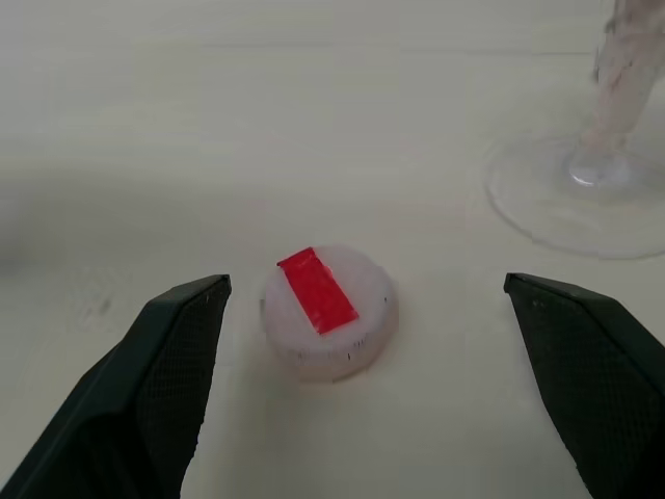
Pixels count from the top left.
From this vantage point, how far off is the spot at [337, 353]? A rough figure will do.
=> 10cm
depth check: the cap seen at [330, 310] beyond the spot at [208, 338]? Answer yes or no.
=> Yes
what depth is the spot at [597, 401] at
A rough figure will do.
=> 7cm
